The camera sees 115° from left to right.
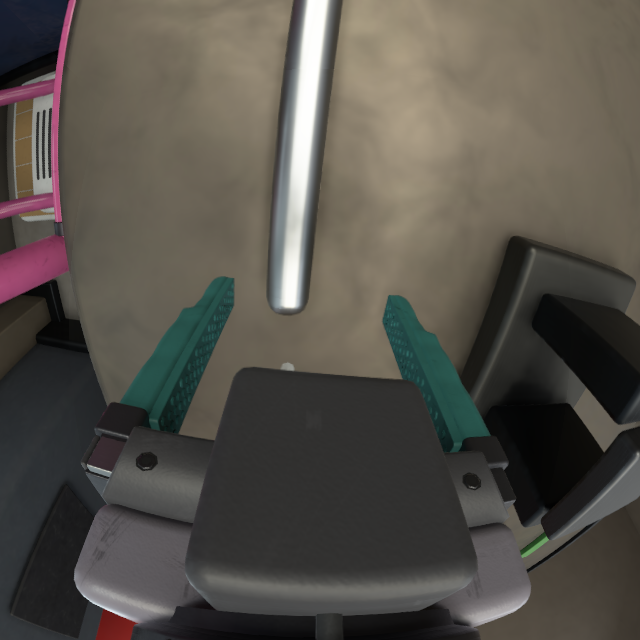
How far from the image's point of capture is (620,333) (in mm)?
132

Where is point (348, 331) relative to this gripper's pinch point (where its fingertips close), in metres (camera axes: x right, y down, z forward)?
(0.025, 0.019, 0.054)

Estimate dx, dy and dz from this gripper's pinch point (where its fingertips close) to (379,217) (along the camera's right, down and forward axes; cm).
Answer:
(4.1, -5.1, 1.5)

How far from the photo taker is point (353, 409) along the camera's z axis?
44 mm

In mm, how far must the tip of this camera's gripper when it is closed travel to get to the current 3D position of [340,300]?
46

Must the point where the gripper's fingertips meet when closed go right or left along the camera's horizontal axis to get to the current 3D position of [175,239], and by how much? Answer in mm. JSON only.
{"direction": "left", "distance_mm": 88}

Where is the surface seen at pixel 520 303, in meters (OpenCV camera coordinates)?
(0.130, -0.011, 0.179)

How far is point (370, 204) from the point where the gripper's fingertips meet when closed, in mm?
68

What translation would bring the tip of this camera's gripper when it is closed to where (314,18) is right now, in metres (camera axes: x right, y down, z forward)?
(0.002, -0.135, -0.062)

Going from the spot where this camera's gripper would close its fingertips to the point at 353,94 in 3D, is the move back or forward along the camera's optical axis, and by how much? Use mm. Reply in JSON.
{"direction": "back", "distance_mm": 21}

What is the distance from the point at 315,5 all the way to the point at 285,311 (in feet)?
0.56

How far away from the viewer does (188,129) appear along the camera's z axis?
0.504 feet

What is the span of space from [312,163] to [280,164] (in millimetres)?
16

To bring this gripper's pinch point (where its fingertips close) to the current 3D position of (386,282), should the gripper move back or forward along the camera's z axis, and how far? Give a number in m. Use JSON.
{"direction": "forward", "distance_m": 0.036}

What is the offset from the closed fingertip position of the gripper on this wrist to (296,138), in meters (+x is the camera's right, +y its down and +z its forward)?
(-0.006, -0.078, -0.030)

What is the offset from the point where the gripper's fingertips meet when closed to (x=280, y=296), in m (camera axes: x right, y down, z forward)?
(-0.017, -0.003, 0.012)

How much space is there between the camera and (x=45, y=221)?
91.7 centimetres

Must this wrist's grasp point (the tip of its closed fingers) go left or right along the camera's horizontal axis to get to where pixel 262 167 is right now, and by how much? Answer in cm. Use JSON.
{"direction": "left", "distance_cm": 2.8}

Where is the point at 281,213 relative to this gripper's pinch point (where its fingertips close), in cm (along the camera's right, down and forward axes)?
(-1.5, -4.4, -1.1)

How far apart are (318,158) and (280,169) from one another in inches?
0.79
